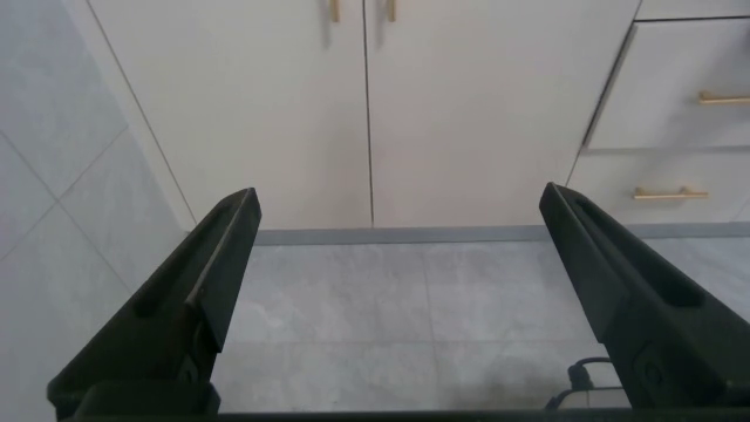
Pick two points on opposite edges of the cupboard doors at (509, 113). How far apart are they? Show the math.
Real span: about 40.8 cm
Endpoints: (369, 113), (591, 113)
Span in pixels = 591 - 369 = 222 px
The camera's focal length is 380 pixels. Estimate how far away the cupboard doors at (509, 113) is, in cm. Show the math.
Distance from the camera = focal length * real span / span in pixels = 380 * 40.8 / 222 = 69.8 cm
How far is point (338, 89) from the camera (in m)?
0.664
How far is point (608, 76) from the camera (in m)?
0.653
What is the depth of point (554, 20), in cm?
58.1
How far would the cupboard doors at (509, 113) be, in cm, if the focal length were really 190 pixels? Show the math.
Distance from the camera = focal length * real span / span in pixels = 190 * 40.8 / 222 = 34.9 cm
